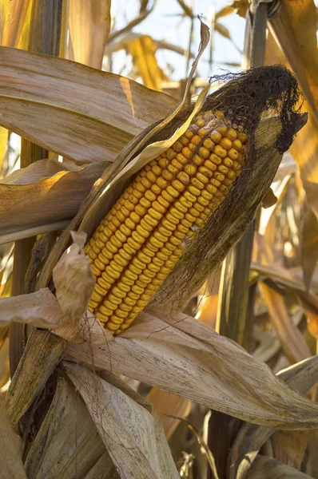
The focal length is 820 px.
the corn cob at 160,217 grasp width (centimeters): 5.5
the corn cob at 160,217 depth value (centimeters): 55.7
